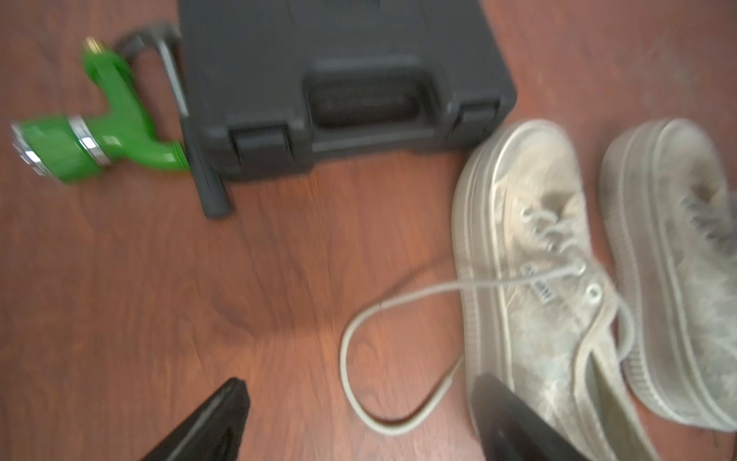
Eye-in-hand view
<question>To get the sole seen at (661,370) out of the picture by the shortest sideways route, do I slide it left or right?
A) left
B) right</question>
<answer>B</answer>
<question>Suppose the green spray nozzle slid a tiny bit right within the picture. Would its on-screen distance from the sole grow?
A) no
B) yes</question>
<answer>A</answer>
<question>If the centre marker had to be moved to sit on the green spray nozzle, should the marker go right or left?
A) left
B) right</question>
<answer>A</answer>
